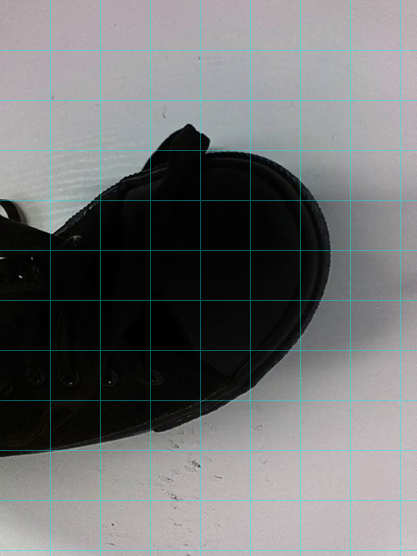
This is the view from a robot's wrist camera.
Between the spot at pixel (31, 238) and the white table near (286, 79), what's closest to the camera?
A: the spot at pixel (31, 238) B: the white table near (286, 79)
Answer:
A: the spot at pixel (31, 238)
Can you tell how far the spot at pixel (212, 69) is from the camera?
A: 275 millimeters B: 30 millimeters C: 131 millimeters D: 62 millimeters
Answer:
C: 131 millimeters
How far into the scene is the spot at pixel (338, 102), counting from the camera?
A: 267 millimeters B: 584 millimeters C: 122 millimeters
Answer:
C: 122 millimeters
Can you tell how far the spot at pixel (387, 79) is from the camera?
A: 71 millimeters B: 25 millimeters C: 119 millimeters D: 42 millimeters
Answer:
C: 119 millimeters
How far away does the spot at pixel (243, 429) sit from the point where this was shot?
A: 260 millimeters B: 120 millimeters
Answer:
B: 120 millimeters
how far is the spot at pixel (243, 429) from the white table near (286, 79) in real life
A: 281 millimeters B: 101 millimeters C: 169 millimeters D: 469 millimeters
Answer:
C: 169 millimeters
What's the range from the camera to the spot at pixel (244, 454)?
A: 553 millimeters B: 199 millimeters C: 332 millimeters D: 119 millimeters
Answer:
D: 119 millimeters
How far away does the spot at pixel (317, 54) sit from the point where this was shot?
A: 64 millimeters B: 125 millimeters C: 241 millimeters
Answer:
B: 125 millimeters
